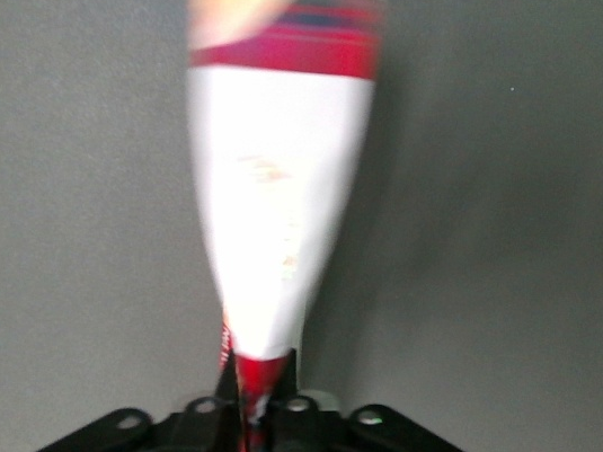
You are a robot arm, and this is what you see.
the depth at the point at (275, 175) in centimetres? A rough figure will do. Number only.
12
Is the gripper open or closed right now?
Closed on an object
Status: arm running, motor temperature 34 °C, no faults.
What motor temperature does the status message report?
34 °C
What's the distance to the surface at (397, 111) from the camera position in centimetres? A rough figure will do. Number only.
19
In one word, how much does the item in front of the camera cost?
Unknown
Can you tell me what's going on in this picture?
A black gripper at the bottom of the view is up against a blurry white and red object, with a plain grey surface behind it.
